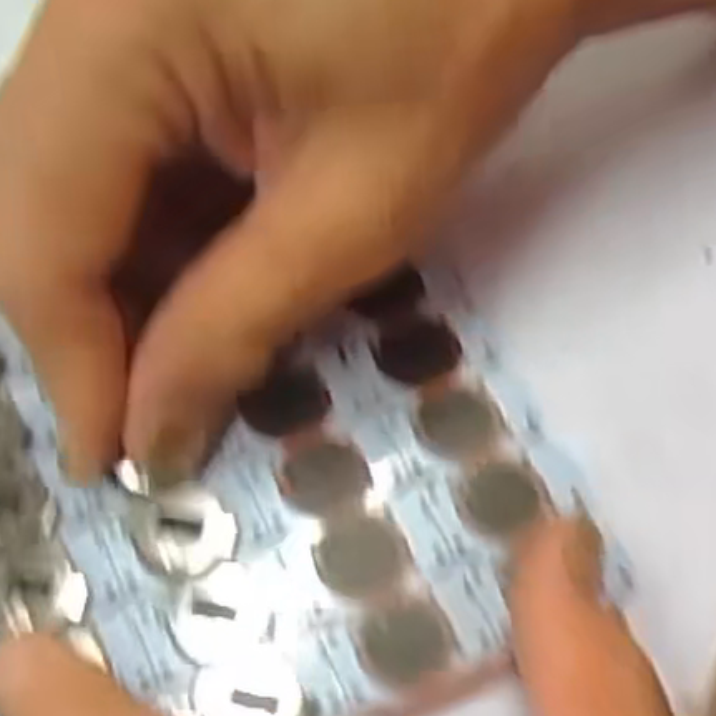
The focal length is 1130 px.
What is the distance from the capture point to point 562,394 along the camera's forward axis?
238mm

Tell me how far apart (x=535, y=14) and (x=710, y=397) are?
0.09m

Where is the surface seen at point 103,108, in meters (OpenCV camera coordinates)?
(-0.040, -0.039, 0.175)

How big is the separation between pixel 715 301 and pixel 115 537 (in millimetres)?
139

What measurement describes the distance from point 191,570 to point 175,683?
0.070ft

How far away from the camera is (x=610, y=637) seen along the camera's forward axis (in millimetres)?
194

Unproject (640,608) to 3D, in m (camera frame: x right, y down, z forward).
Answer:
(0.053, 0.047, 0.215)

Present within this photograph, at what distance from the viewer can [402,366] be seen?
23.8 centimetres

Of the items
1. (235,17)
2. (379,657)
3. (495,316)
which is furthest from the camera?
(495,316)

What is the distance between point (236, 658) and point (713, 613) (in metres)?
0.09

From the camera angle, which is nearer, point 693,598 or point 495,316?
point 693,598

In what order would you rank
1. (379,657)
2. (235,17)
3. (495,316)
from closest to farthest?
1. (235,17)
2. (379,657)
3. (495,316)

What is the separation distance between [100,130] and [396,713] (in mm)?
114

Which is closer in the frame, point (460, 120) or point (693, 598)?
point (460, 120)

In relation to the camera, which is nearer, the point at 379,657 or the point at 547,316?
the point at 379,657

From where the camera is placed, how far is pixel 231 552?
21.4 cm

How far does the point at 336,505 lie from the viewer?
0.22m

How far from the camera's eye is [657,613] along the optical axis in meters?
0.22

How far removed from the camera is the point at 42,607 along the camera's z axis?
0.20 metres

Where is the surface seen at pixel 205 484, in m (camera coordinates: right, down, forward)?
(-0.030, 0.025, 0.221)

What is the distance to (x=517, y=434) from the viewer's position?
232mm

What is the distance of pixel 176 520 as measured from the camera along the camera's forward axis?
0.703 ft

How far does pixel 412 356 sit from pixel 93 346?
0.07 meters
